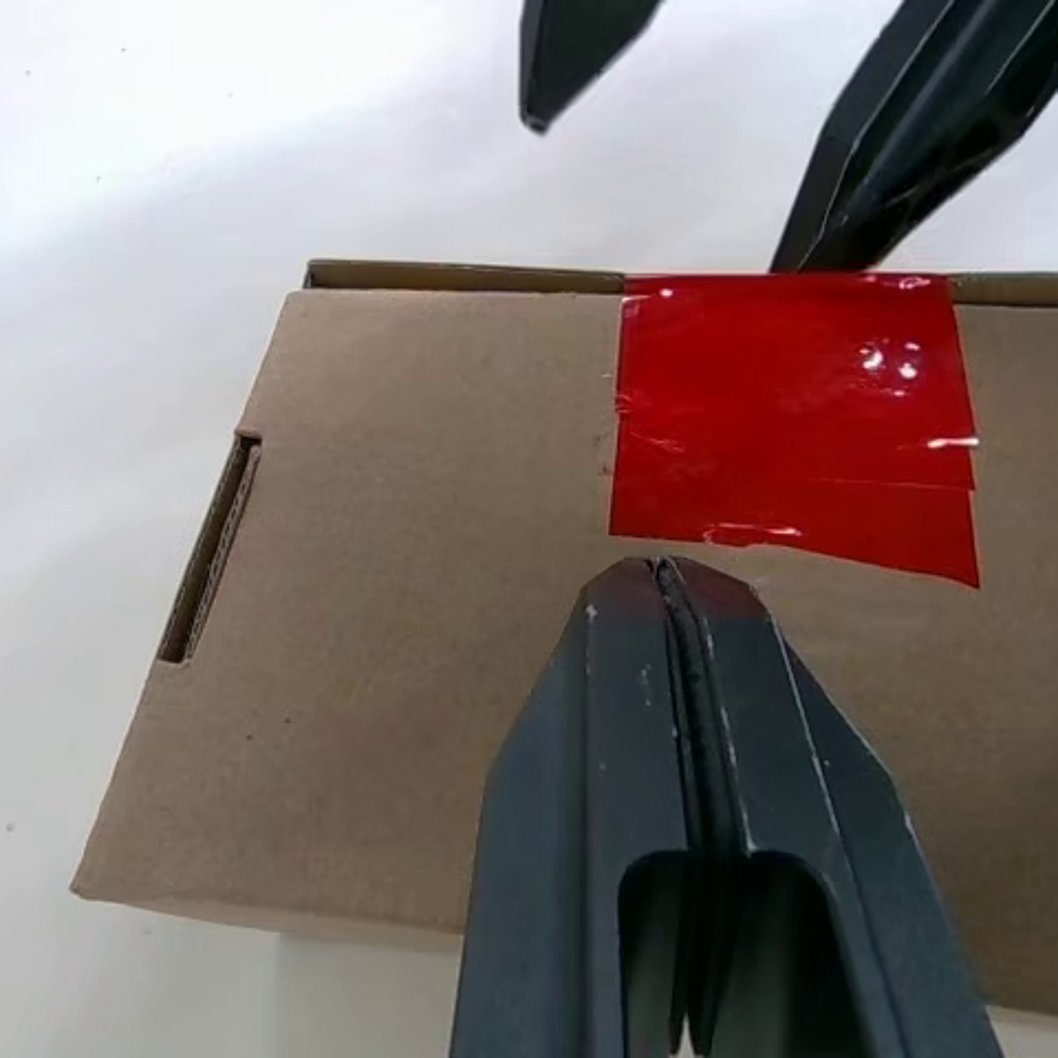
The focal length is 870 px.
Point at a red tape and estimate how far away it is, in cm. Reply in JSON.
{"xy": [794, 415], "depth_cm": 11.1}
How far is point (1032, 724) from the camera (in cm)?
9.1
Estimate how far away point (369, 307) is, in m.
0.128
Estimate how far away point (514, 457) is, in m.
0.113
